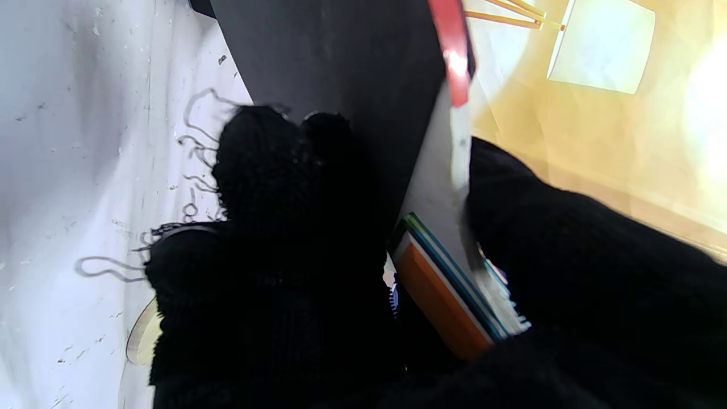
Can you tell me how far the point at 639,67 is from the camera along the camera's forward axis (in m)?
0.567

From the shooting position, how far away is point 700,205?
531 mm

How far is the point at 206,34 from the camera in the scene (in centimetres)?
25.6

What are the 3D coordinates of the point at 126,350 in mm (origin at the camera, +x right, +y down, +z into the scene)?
(-233, 145, 304)

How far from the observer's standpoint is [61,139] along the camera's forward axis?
0.573 feet

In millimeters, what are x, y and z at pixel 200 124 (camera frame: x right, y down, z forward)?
(-151, -75, 291)

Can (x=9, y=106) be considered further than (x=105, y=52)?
No

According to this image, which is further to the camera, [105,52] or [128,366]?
[128,366]

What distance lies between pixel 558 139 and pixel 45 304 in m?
0.707

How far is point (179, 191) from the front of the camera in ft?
0.973

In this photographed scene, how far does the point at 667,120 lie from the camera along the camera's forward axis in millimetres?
550

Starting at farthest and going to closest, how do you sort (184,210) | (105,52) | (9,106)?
(184,210) > (105,52) > (9,106)

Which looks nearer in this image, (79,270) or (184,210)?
(79,270)

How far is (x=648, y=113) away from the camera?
556 millimetres

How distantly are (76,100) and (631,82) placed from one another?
2.587ft

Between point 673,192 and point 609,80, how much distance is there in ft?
0.756

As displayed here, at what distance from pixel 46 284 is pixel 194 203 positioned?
0.144m

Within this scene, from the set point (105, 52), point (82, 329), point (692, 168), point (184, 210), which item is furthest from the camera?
point (692, 168)

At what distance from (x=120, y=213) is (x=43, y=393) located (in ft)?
0.466

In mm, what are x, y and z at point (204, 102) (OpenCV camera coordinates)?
(-144, -93, 283)

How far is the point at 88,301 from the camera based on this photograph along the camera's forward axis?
9.27 inches

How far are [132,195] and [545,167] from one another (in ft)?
2.013

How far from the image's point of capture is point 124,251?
25.5 cm
